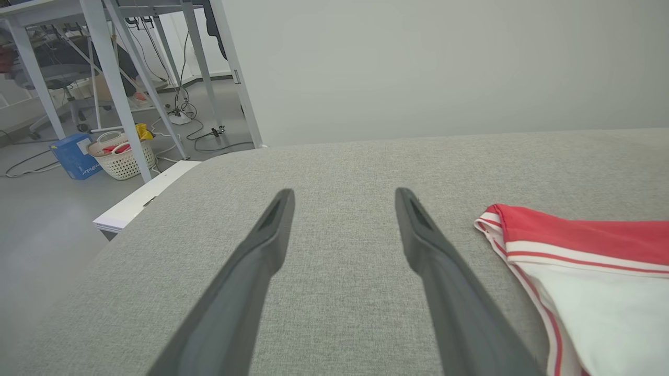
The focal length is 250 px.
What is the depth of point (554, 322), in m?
0.160
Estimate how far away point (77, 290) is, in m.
0.256
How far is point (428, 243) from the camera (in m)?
0.076
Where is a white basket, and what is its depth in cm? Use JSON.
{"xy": [119, 163], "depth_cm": 117.0}
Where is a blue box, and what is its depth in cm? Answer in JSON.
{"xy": [77, 161], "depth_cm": 124.1}
